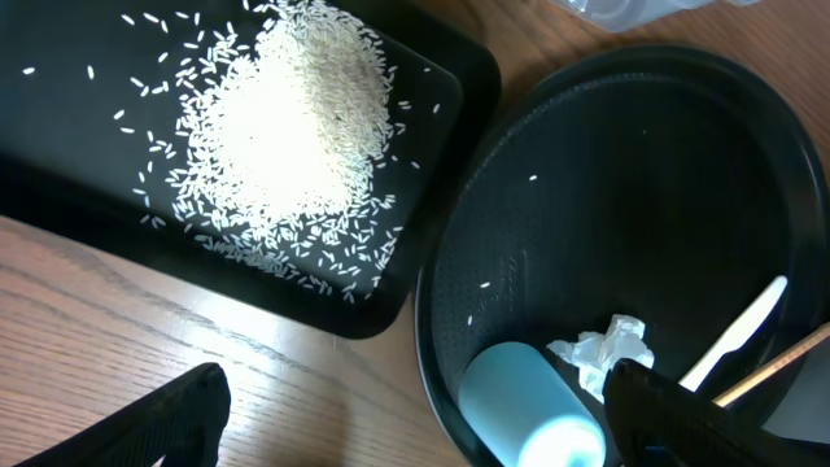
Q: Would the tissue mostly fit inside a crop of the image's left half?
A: No.
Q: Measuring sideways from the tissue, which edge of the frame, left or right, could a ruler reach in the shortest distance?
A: Right.
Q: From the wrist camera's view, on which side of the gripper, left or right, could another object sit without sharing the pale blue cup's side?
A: Left.
